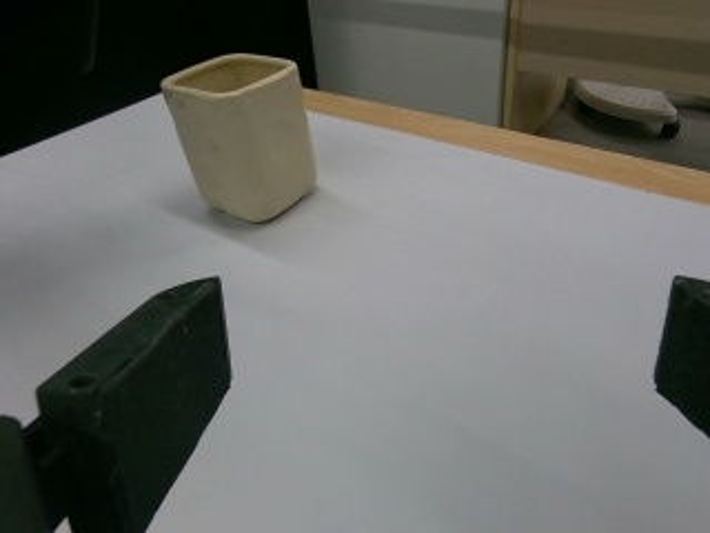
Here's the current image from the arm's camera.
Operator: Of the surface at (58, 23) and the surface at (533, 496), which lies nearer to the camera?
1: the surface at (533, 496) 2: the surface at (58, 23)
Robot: 1
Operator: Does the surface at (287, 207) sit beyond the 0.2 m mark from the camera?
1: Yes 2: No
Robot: 1
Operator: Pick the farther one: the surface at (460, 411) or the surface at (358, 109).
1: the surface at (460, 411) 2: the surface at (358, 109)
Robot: 2
